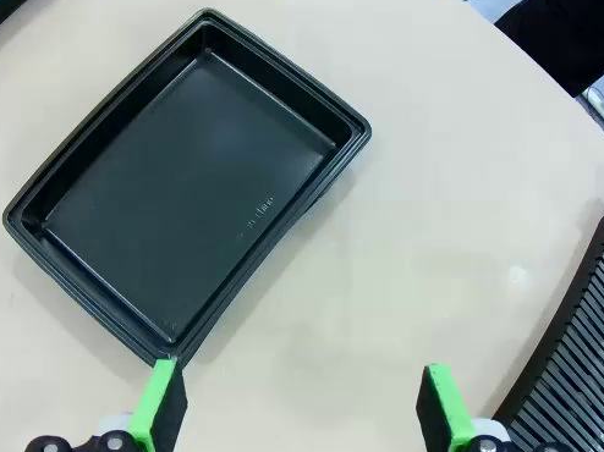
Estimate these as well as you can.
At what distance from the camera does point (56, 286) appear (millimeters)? About 241 millimeters.
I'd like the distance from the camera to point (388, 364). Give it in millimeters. About 265 millimeters.
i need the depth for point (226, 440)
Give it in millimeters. About 239 millimeters.
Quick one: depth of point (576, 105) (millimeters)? About 343 millimeters.
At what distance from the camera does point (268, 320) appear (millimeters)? About 259 millimeters.
